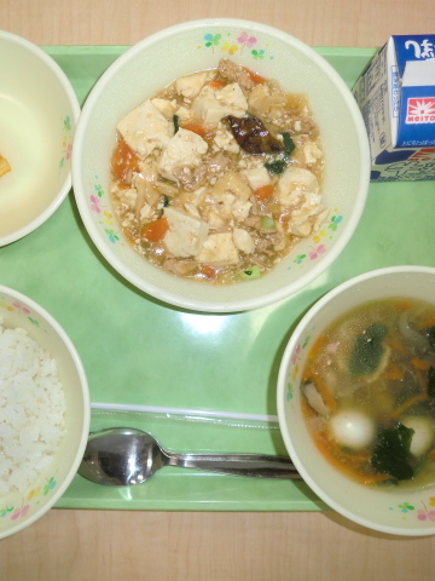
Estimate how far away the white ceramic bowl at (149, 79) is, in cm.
32.8
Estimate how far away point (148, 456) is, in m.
0.32
